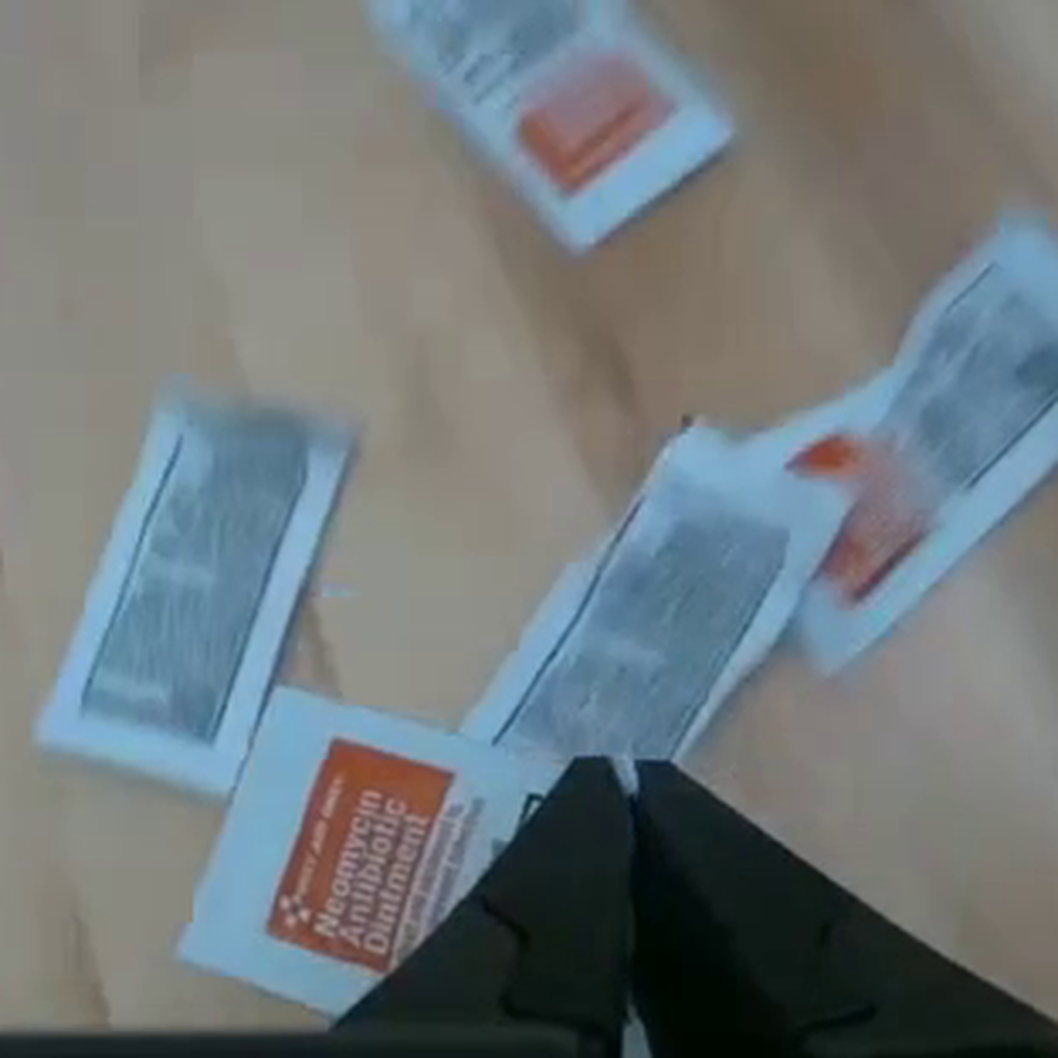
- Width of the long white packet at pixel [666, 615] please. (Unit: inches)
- My estimate is 1.0 inches.
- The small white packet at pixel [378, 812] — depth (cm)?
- 14.9 centimeters.
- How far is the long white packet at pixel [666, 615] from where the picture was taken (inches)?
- Depth: 5.9 inches.
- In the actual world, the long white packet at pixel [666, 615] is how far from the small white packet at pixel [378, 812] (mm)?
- It comes to 47 millimeters.
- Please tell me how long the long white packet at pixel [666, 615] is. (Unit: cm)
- Approximately 4.9 centimeters.
